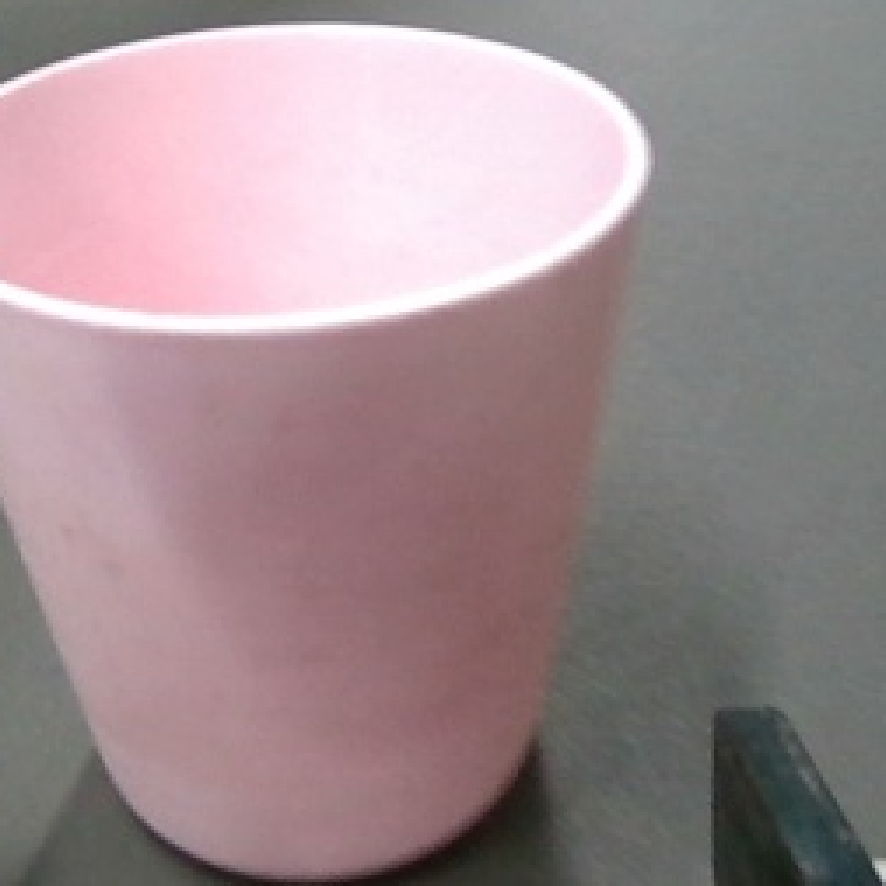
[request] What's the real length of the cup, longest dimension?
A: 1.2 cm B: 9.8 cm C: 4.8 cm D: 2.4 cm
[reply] B: 9.8 cm
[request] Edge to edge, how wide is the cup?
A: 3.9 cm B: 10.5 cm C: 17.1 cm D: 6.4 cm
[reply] D: 6.4 cm
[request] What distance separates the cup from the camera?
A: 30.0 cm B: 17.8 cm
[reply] B: 17.8 cm
